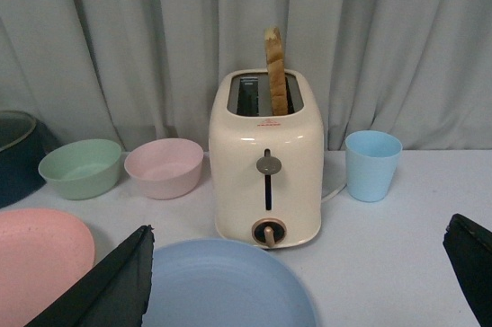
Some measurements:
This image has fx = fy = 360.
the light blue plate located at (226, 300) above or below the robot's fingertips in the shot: below
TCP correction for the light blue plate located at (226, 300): 1.6 inches to the left and 10.2 inches down
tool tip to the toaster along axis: 9.1 inches
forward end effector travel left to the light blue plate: 6.6 inches
